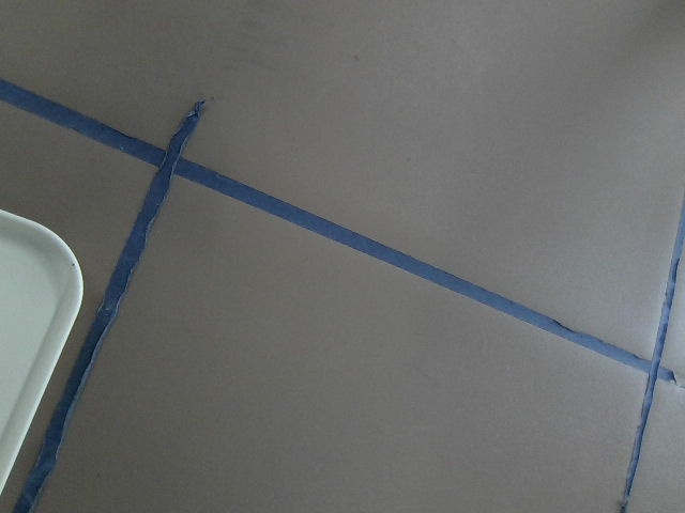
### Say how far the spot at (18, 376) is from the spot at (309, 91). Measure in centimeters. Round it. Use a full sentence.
As the crow flies, the spot at (18, 376) to the spot at (309, 91) is 22 centimeters.

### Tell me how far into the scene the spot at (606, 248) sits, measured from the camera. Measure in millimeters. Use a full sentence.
Looking through the camera, the spot at (606, 248) is about 392 millimeters away.

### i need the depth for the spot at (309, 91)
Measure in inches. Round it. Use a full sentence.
The spot at (309, 91) lies at roughly 12 inches from the camera.

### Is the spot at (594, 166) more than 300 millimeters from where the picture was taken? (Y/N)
Y

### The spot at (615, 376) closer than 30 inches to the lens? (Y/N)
Y

